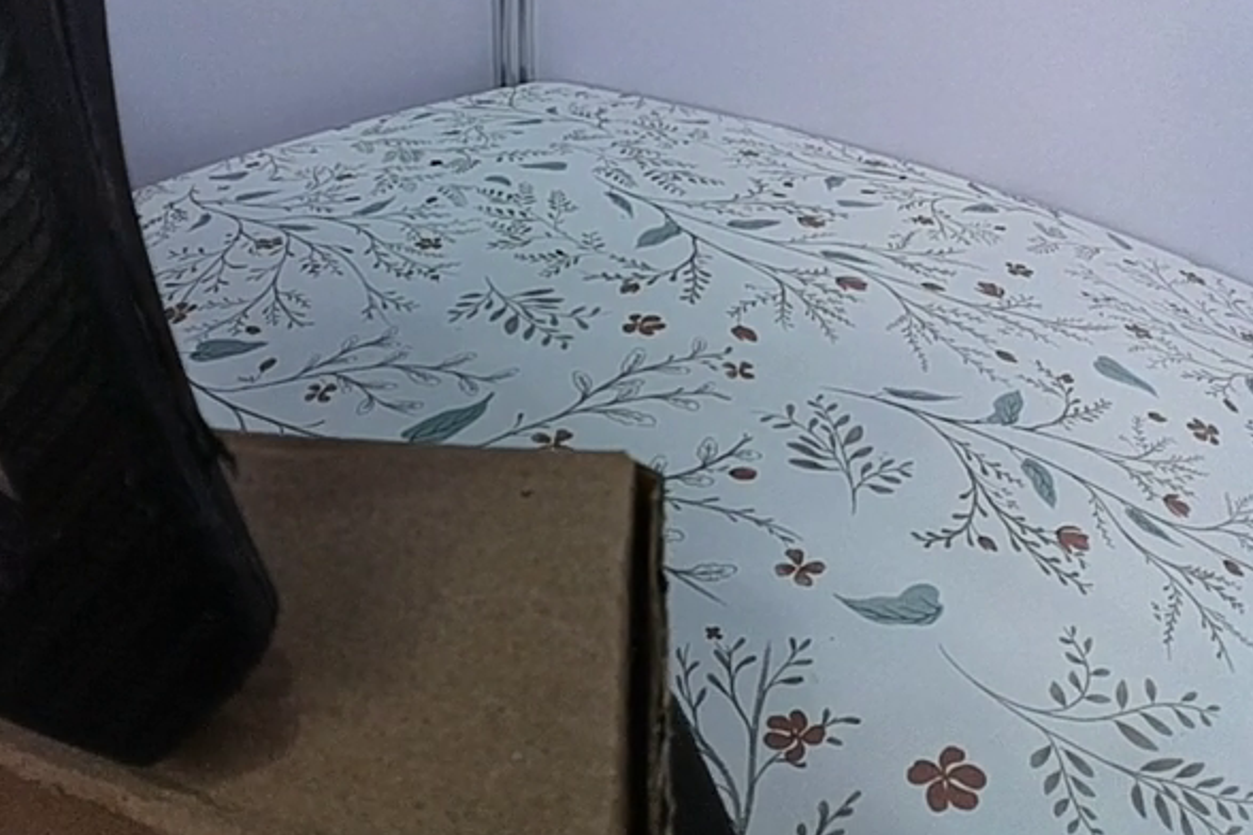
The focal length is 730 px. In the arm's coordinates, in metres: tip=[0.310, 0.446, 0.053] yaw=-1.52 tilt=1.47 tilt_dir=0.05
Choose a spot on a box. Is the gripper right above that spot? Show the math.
Box: at (454, 701)
Going straight down, the gripper lands at: (620, 721)
Error right in the image ~ -0.012 m
Error up in the image ~ -0.025 m, ignoring height (the point only appears above the landing spot because of the viewpoint)
Image right, in the arm's axes = (cos(yaw), sin(yaw)) = (cos(-1.52), sin(-1.52)) = (0.051, -0.999)
Image up, in the arm's axes = (-sin(yaw), cos(yaw)) = (0.999, 0.051)
Move = error right * image right + error up * image up = -0.012 * (0.051, -0.999) + (-0.025) * (0.999, 0.051) = (-0.026, 0.011) m
New position = tip + move = (0.310, 0.446) + (-0.026, 0.011) = (0.284, 0.457) m
Distance to move = sqrt((-0.026)**2 + 0.011**2) = 0.028 m
Lined up (within 0.02 m)? 0.028 >= 0.02, so no
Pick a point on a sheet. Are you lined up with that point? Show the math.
Sheet: at (966, 435)
Going straight down, the gripper lands at: (620, 721)
Error right in the image ~ 0.119 m
Error up in the image ~ 0.124 m
Image right, in the arm's axes = (cos(yaw), sin(yaw)) = (cos(-1.52), sin(-1.52)) = (0.051, -0.999)
Image up, in the arm's axes = (-sin(yaw), cos(yaw)) = (0.999, 0.051)
Move = error right * image right + error up * image up = 0.119 * (0.051, -0.999) + 0.124 * (0.999, 0.051) = (0.130, -0.113) m
New position = tip + move = (0.310, 0.446) + (0.130, -0.113) = (0.440, 0.333) m
Distance to move = sqrt(0.130**2 + (-0.113)**2) = 0.172 m
Lined up (within 0.02 m)? 0.172 >= 0.02, so no
